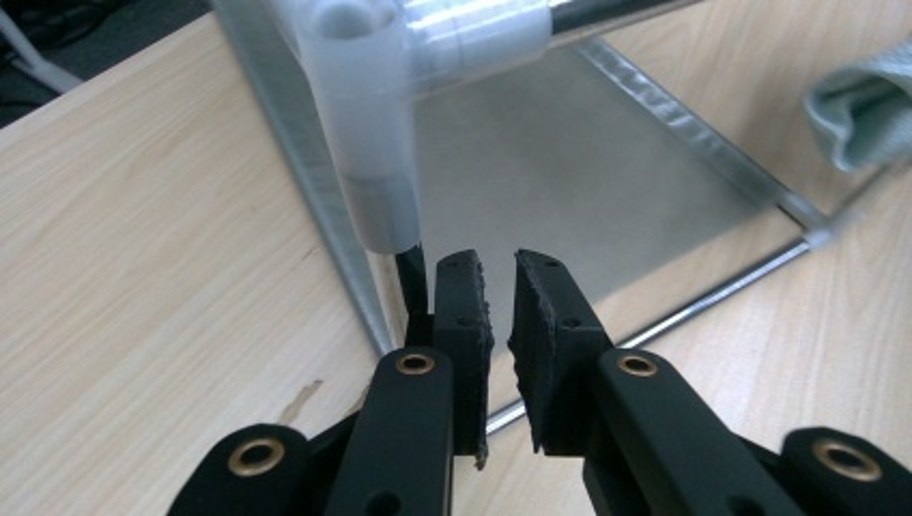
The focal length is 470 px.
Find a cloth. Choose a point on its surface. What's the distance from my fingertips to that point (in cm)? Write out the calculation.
Where the fingertips would meet: pixel (495, 289), depth ≈ 11.4 cm
Cloth: pixel (859, 102), depth ≈ 22.6 cm
Forward = object depth - fingertip depth = 22.6 - 11.4 = 11.2 cm
Right of the fingertips ≈ 18.7 cm
Down from the fingertips ≈ -8.4 cm
Total distance = sqrt(forward^2 + right^2 + down^2) = sqrt(11.2^2 + 18.7^2 + (-8.4)^2) = 23.4 cm
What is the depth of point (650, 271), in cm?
26.9
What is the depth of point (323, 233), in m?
0.28
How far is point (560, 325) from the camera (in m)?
0.08
